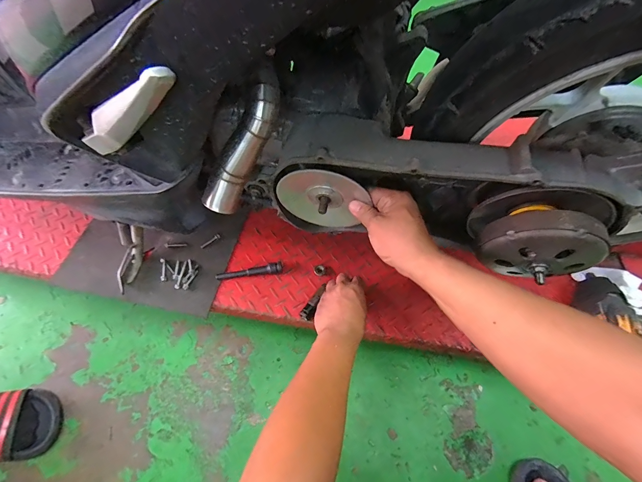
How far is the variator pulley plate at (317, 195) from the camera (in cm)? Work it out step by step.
Edges: (281, 178), (370, 203)
Real size ~ 13.0 cm
Size in the image = sqrt((370 - 281)**2 + (203 - 178)**2) = 92 px
Focal length ~ 310 px
Depth = focal length * real size / size in the image = 310 * 13.0 / 92 = 43.8 cm
